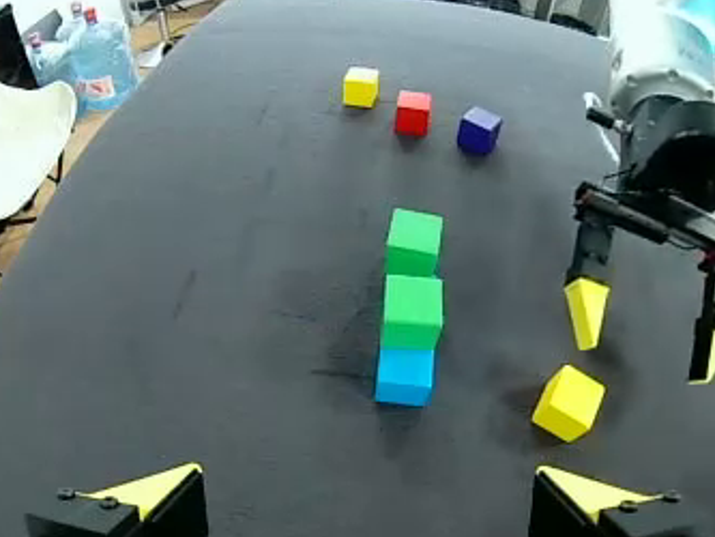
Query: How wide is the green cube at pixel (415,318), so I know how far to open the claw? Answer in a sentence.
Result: That'd be about 2.9 centimeters.
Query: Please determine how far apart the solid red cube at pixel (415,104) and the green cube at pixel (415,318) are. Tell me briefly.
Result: 24.9 centimeters
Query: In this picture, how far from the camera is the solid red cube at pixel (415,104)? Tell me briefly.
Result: About 38.6 centimeters from the camera.
